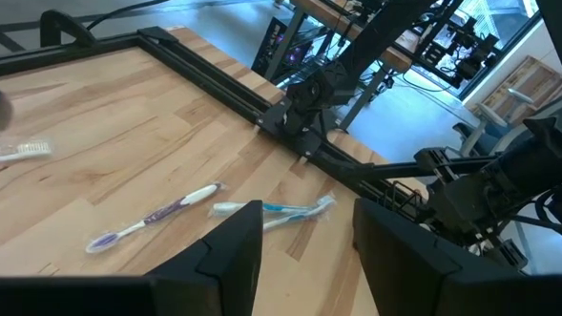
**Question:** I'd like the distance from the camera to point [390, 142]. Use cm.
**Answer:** approx. 268.3 centimeters

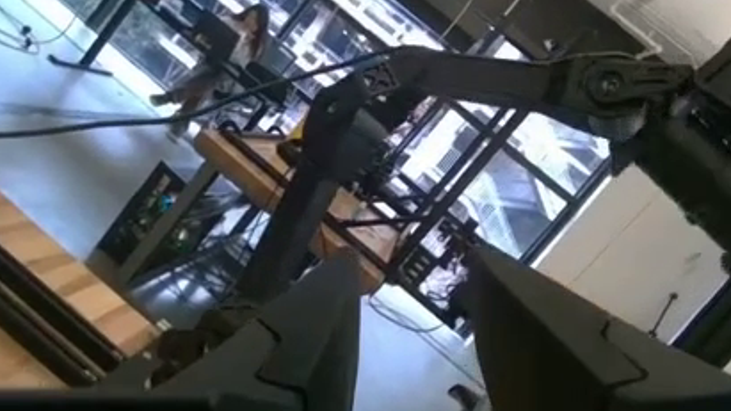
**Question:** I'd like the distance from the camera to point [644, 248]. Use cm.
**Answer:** approx. 432.3 centimeters

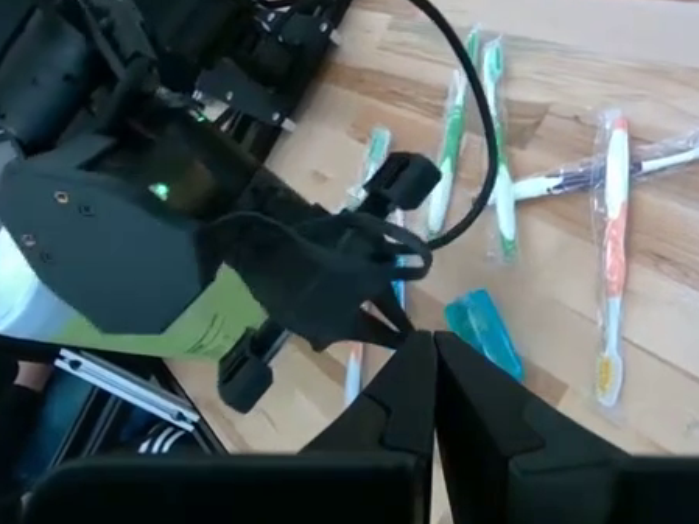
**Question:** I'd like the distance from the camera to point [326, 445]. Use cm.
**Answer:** approx. 6.0 centimeters

